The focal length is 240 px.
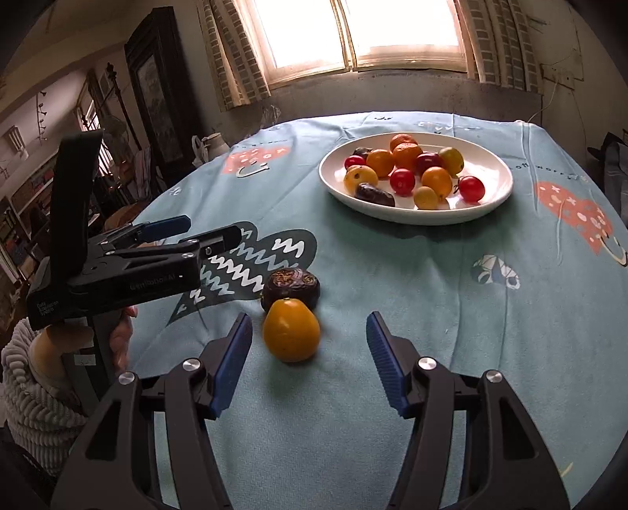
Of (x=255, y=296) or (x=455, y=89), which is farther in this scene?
(x=455, y=89)

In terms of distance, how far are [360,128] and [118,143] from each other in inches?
103.21

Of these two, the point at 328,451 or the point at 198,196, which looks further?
the point at 198,196

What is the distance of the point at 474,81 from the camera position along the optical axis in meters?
0.639

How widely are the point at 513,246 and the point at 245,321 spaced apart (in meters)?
0.225

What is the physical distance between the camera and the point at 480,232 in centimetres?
19.0

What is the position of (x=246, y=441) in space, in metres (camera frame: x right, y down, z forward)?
(-0.040, 0.116, 0.113)

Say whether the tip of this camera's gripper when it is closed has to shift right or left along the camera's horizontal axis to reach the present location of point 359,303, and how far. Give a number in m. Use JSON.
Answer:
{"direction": "right", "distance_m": 0.036}

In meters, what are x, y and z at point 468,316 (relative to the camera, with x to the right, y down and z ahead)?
(0.111, 0.042, 0.140)

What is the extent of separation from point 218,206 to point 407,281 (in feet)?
0.994

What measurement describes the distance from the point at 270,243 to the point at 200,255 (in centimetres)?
12.1

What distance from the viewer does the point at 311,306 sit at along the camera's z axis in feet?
0.597

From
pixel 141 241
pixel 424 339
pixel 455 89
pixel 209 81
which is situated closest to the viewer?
pixel 424 339

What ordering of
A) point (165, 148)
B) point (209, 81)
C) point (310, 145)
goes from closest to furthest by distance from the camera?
point (310, 145) → point (209, 81) → point (165, 148)

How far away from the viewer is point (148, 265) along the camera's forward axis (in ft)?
0.343

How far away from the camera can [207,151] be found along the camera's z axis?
1.025 m

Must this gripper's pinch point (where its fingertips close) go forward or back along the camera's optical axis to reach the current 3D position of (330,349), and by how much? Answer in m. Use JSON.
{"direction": "forward", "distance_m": 0.026}

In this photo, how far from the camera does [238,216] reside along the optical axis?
0.322 m

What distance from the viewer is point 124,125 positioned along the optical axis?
149.6 centimetres

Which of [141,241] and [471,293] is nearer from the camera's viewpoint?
[471,293]

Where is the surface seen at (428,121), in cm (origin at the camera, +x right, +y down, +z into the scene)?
(28.1, -32.4, 46.3)

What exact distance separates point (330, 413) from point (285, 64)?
149.1cm

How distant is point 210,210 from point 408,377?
35.9 cm

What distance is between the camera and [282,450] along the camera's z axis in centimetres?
10.7

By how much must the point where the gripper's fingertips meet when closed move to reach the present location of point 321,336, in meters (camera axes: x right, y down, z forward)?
(0.006, 0.020, 0.036)

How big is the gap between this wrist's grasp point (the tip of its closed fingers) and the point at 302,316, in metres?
0.017

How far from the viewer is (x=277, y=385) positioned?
0.142 metres
